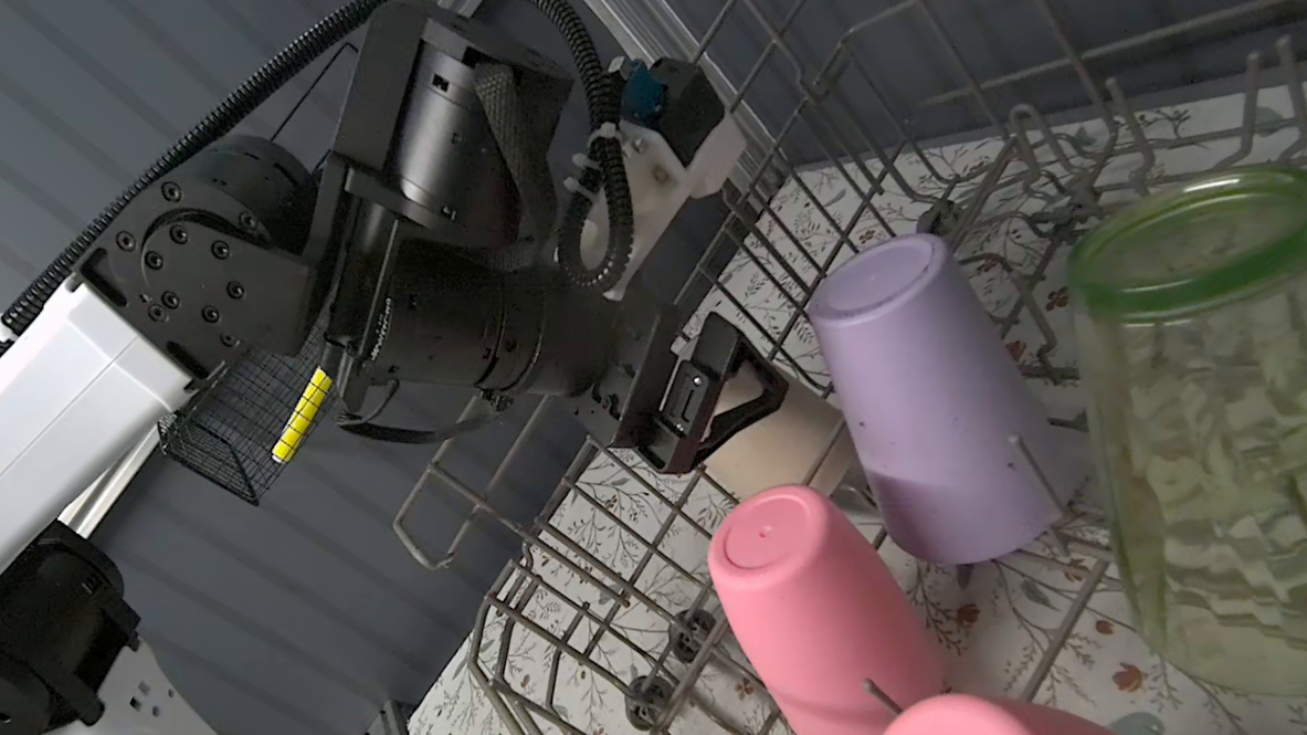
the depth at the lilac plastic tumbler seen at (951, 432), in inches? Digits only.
12.3
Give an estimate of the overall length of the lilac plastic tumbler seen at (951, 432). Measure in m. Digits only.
0.140
